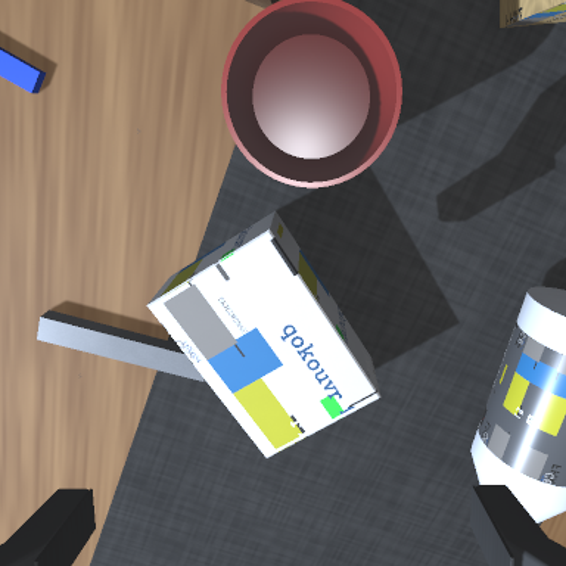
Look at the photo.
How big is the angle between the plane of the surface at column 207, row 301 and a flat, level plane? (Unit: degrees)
0°.
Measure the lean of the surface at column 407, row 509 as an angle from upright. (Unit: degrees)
90°.
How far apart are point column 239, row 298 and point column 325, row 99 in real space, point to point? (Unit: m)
0.093 m.
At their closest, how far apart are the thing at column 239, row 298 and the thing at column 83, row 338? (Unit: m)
0.007 m.
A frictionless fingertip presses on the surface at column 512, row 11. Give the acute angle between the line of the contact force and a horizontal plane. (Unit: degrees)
0°.
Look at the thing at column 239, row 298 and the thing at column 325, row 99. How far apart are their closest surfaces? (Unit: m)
0.023 m.
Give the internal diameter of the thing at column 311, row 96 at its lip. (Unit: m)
0.054 m.
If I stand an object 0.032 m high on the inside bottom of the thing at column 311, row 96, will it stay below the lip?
Yes.
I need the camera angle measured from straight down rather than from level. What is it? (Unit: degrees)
19°.
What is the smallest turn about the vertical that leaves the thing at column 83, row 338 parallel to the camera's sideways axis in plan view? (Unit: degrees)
16°.
